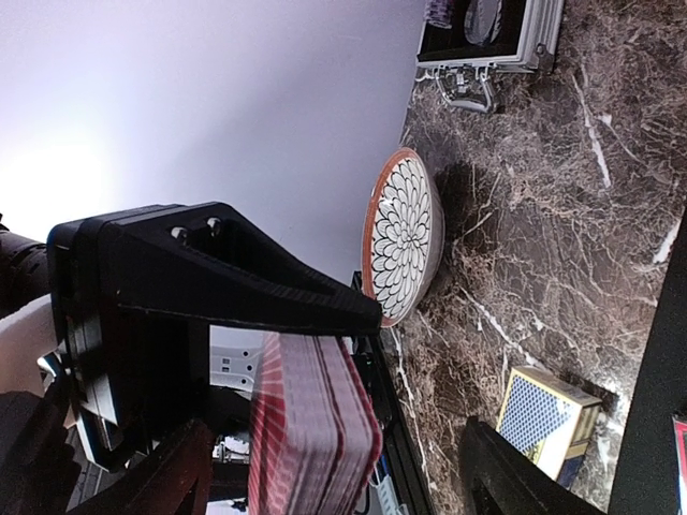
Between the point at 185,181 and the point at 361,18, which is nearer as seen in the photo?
the point at 361,18

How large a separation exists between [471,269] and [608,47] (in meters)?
0.212

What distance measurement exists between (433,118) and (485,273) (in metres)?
0.215

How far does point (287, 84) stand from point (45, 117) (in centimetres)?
40.7

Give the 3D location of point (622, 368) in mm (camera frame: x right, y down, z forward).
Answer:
(152, 58, 147)

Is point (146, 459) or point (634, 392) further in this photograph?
point (634, 392)

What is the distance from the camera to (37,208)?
50.9 cm

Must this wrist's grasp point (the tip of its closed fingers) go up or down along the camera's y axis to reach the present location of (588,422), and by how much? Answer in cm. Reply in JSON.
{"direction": "down", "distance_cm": 3.7}

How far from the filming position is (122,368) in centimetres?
10.1

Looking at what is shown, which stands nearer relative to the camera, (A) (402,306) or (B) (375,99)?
(A) (402,306)

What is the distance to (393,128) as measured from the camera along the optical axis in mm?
541

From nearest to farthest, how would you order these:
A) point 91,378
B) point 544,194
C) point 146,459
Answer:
1. point 146,459
2. point 91,378
3. point 544,194

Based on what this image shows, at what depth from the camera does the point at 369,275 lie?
0.492 metres

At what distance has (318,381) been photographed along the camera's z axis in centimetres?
7.7

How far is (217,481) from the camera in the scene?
0.110m

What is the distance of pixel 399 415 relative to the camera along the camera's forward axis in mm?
413

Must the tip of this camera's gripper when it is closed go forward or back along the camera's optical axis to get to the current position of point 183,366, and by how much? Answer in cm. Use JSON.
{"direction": "forward", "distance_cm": 4.6}

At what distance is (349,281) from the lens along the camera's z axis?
67.7 centimetres

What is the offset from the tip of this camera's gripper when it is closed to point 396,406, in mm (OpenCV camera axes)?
(78, 132, 335)

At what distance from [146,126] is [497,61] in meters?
0.485

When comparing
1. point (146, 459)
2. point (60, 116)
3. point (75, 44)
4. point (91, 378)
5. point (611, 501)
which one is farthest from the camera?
point (60, 116)

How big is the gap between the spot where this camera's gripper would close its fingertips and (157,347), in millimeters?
71

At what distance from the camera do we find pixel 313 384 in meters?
0.075

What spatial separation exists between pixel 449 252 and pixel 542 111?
0.167 metres

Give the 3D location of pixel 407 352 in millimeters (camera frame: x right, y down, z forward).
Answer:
(87, 112, 420)

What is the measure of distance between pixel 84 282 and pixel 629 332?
0.771 feet

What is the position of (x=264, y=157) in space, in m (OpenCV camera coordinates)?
(-0.105, -0.154, 0.540)
